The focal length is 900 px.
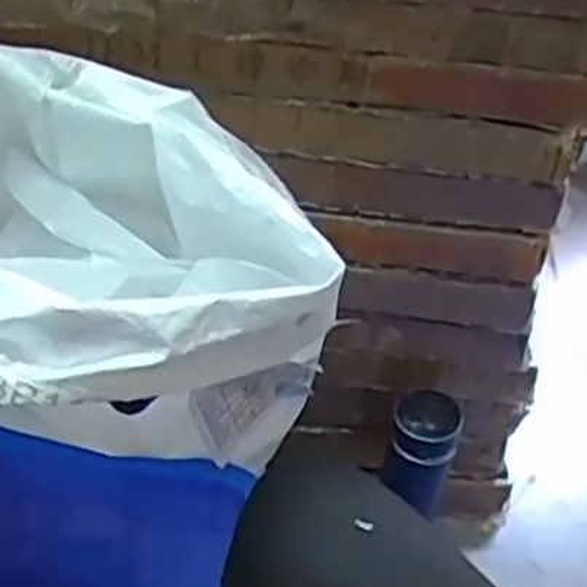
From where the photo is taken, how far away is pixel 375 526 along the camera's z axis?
0.467 meters

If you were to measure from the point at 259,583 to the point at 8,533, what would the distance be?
404 millimetres

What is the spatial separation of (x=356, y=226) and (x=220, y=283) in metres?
0.262

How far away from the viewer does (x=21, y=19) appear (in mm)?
690

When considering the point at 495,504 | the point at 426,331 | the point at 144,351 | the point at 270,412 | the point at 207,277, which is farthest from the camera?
the point at 495,504

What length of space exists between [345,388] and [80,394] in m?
0.473

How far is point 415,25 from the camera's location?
69.1 centimetres

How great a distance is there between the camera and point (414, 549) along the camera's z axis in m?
0.467

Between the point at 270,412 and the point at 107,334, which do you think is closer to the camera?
the point at 107,334

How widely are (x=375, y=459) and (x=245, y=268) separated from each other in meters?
0.512

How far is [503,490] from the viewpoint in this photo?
1054mm

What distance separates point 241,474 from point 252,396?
56 mm

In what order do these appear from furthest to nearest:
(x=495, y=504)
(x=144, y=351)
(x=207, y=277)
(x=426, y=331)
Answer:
1. (x=495, y=504)
2. (x=426, y=331)
3. (x=207, y=277)
4. (x=144, y=351)

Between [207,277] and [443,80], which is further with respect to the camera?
[443,80]

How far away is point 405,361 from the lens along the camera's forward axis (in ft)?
2.957

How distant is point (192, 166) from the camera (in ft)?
1.873

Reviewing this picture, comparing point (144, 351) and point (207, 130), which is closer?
point (144, 351)

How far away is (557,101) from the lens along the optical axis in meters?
0.736

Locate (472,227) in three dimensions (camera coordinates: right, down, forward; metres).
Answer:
(0.159, -0.059, 0.803)

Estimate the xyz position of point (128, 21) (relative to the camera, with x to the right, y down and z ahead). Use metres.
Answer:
(-0.129, -0.214, 0.691)

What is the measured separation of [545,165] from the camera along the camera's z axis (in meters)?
0.762

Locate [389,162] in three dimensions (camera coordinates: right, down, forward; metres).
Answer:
(0.082, -0.112, 0.766)

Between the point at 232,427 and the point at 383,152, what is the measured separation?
28.0cm
